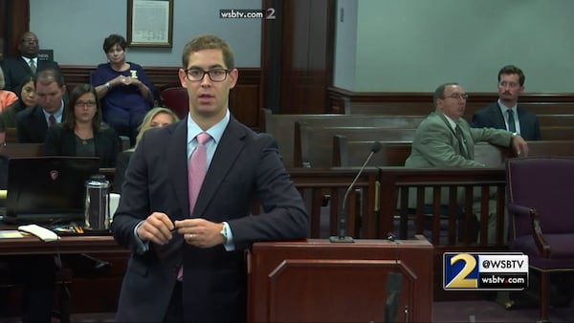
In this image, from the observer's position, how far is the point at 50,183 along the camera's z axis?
827 centimetres

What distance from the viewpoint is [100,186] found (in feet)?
26.6

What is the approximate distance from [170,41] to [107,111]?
4.71 meters

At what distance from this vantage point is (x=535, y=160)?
36.6 ft

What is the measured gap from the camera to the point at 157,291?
502cm

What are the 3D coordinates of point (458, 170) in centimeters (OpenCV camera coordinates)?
(97, 5, 1119)

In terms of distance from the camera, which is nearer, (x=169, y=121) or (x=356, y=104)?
(x=169, y=121)

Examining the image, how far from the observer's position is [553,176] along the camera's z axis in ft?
36.4

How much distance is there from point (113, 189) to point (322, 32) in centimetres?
1059

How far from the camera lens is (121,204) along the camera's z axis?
5246mm

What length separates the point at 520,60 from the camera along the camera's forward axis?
18.9m

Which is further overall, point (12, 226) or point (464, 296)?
point (464, 296)

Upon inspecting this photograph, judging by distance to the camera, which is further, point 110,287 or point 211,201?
point 110,287

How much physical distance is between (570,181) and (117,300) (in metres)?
2.65

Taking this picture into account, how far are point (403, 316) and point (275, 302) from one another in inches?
12.7

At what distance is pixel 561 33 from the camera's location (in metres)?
19.0

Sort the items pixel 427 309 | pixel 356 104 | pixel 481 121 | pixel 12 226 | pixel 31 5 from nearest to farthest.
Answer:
pixel 427 309
pixel 12 226
pixel 481 121
pixel 356 104
pixel 31 5

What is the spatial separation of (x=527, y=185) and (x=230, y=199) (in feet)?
20.1

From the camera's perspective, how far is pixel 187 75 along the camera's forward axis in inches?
202

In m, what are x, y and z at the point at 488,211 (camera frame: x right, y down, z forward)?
(1.17, 0.29, 11.49)

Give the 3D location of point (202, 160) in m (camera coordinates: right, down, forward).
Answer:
(-0.22, 0.00, 5.19)

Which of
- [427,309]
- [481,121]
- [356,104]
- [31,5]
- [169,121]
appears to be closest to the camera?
[427,309]

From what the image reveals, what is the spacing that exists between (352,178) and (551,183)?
3.92 ft
